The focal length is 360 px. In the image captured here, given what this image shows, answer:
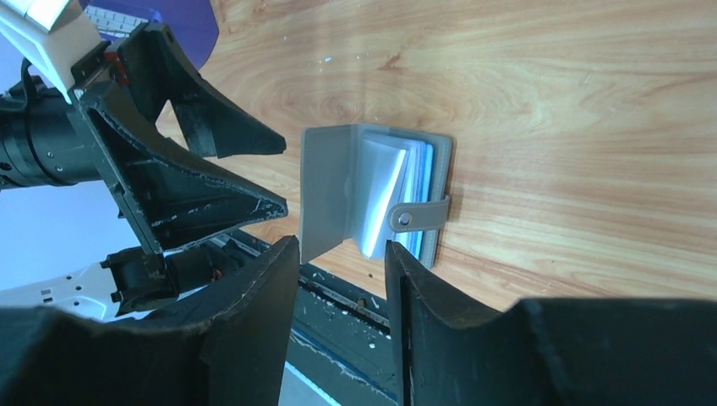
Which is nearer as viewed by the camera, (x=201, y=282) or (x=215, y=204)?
(x=215, y=204)

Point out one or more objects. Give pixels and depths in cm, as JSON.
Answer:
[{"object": "grey strap", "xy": [418, 211], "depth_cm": 25.1}]

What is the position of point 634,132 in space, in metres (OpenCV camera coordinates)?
(0.144, -0.035, 0.185)

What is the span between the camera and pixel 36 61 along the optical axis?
16.7 centimetres

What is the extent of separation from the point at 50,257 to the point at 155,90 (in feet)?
2.132

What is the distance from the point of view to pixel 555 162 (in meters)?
0.213

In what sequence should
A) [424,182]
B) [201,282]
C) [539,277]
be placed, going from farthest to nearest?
1. [201,282]
2. [424,182]
3. [539,277]

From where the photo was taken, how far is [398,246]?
0.129 meters

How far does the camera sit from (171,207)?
21.0 centimetres

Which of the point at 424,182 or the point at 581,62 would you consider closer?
the point at 581,62

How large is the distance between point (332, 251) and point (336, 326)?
86 millimetres

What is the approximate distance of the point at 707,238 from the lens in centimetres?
17.2

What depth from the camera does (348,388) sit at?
1.267ft

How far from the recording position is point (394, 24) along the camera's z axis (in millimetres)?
275

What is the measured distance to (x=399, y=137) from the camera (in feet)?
0.892

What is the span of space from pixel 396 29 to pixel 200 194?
0.612 feet

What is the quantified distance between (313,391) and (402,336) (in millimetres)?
407

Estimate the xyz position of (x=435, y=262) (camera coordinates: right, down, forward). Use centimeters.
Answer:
(6.4, 4.8, 28.5)
